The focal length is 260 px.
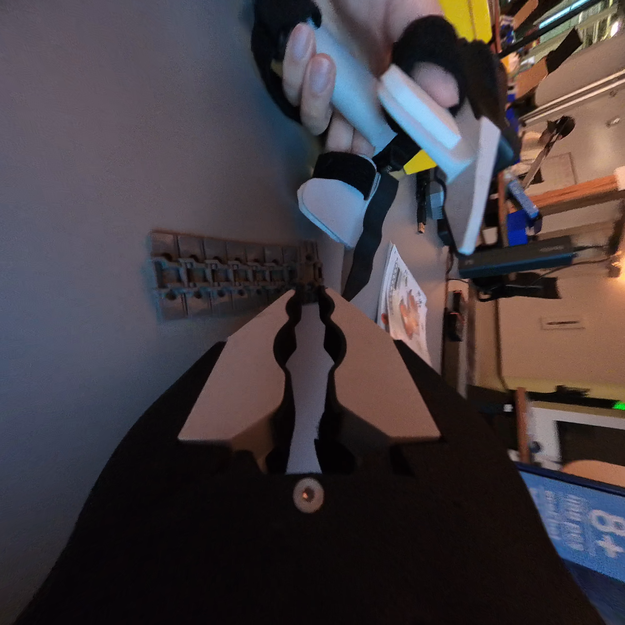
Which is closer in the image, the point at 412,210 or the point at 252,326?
the point at 252,326

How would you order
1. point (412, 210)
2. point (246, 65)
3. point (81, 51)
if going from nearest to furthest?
1. point (81, 51)
2. point (246, 65)
3. point (412, 210)

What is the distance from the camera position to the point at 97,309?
97mm

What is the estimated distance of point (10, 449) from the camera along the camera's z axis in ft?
0.259

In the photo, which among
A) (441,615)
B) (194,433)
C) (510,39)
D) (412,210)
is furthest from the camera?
(510,39)

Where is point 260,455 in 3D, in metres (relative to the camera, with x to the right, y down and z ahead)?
(-0.015, 0.040, 0.073)

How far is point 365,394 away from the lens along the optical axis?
0.075 m

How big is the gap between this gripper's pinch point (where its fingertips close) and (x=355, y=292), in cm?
3.3

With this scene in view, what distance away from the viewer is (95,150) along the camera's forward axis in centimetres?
9.9

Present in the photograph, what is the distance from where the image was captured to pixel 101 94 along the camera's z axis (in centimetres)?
10.2

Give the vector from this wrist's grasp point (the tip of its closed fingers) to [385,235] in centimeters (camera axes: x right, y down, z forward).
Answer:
(8.4, -7.4, 14.4)

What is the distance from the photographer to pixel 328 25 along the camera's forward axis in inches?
5.57

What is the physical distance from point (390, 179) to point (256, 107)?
0.318ft

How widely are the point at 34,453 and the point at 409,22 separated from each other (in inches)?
8.98

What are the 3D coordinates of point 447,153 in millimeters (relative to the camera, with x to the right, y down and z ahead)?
(60, -70, 116)

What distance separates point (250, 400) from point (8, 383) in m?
0.075

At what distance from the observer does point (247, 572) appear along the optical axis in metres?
0.041

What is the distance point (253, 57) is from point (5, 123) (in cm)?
13.9

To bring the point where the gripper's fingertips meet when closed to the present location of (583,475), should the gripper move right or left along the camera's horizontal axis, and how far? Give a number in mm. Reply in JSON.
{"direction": "right", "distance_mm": 303}

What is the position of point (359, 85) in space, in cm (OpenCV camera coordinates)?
(2.6, -12.3, 14.2)

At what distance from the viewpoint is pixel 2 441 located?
7.8cm

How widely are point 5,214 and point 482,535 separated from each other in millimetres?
146

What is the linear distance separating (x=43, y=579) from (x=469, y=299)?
16.768 ft

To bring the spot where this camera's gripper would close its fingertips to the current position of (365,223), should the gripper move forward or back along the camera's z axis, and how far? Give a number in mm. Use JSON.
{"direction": "forward", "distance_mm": 21}

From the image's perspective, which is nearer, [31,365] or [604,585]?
[31,365]

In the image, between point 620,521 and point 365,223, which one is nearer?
point 365,223

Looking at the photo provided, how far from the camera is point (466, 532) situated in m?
0.045
